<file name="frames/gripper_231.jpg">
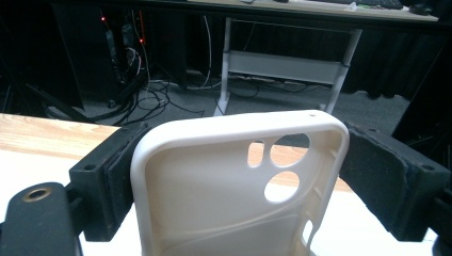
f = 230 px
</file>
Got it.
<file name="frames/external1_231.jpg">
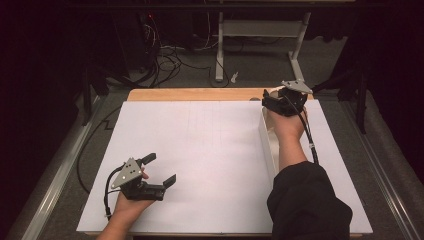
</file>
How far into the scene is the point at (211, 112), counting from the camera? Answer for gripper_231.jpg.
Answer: About 161.7 centimeters.
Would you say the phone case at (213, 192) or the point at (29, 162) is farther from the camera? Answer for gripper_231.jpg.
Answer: The point at (29, 162).
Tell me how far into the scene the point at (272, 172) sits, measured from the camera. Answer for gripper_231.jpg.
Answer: About 9.2 centimeters.
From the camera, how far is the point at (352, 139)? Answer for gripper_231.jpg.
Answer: About 8.8 centimeters.
